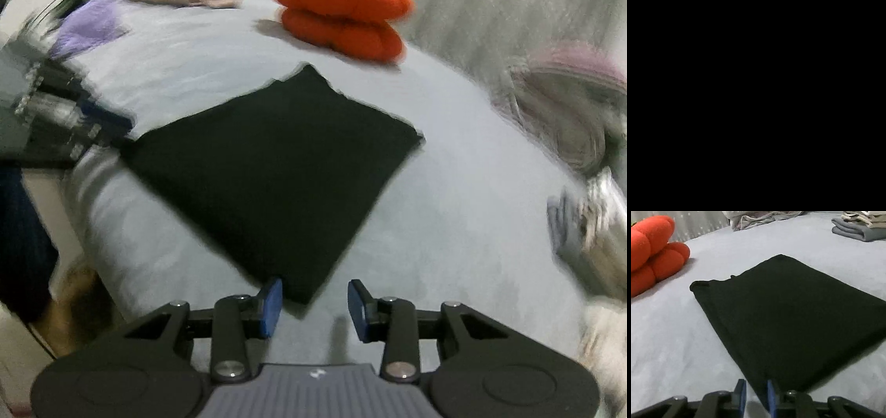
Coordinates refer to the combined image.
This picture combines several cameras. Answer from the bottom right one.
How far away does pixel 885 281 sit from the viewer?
292mm

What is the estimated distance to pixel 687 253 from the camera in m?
0.743

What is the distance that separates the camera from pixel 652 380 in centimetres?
22.3

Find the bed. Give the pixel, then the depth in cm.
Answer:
(656, 340), 30.5 cm

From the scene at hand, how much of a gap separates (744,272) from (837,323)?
23.0 centimetres

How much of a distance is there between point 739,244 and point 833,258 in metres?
0.455

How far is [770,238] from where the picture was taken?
0.735 meters

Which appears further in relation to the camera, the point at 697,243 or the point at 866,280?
the point at 697,243

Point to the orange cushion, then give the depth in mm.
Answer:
[634, 254], 501 mm

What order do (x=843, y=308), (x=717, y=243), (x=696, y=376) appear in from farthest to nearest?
(x=717, y=243) → (x=843, y=308) → (x=696, y=376)

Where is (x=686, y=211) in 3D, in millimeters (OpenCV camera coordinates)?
(-903, -1335, 2210)

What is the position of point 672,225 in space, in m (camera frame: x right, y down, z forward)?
(-0.312, -0.337, 0.640)

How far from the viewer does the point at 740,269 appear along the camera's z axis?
1.609ft

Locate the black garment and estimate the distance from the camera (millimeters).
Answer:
[793, 318], 244 millimeters

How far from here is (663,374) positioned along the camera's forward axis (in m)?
0.227

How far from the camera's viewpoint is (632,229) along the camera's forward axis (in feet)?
1.713

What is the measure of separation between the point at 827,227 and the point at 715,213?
2072mm

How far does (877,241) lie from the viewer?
487 millimetres

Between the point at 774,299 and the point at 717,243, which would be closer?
the point at 774,299

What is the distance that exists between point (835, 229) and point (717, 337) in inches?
22.03
